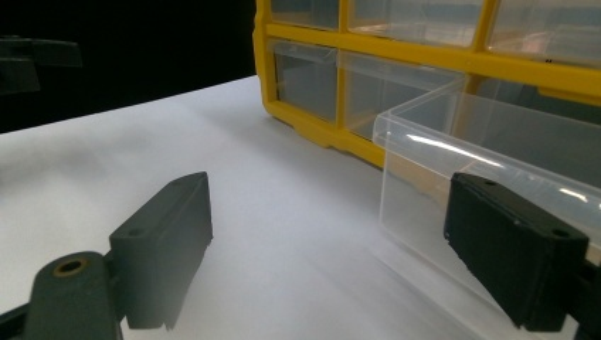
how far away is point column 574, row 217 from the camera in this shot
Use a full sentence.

In this image, the depth of point column 574, row 217 is roughly 0.104 m.

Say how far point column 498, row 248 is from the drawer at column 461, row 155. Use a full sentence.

Point column 498, row 248 and the drawer at column 461, row 155 sit about 0.062 m from each other.

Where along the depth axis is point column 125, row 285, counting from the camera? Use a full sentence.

The depth of point column 125, row 285 is 0.066 m.

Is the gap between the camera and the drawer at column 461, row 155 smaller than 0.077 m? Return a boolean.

false

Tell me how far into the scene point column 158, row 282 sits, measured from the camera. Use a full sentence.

The camera is separated from point column 158, row 282 by 0.066 m.

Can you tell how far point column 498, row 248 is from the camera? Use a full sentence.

Along the camera's viewing axis, point column 498, row 248 is 0.075 m out.

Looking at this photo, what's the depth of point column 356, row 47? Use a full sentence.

The depth at point column 356, row 47 is 0.265 m.

